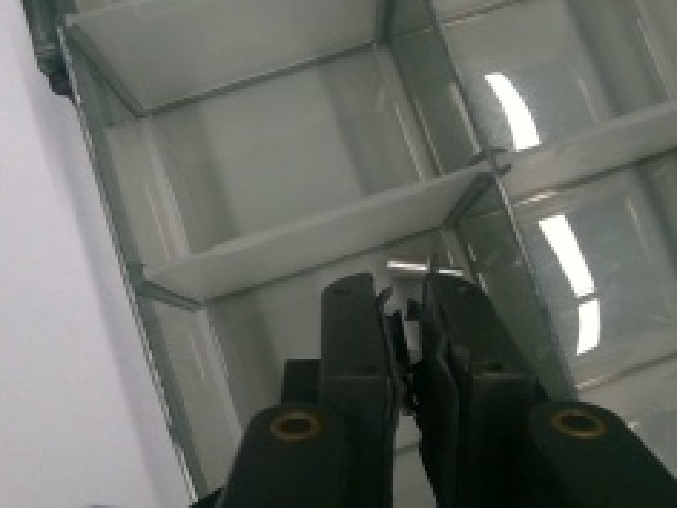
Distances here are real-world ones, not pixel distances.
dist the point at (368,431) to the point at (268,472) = 15 millimeters.
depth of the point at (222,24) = 128 millimeters.
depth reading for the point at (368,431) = 71 millimeters.
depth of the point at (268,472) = 59 millimeters.
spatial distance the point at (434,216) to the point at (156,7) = 68 millimeters.
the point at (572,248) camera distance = 148 millimeters.
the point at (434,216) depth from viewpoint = 134 millimeters.
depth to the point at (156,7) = 116 millimeters.
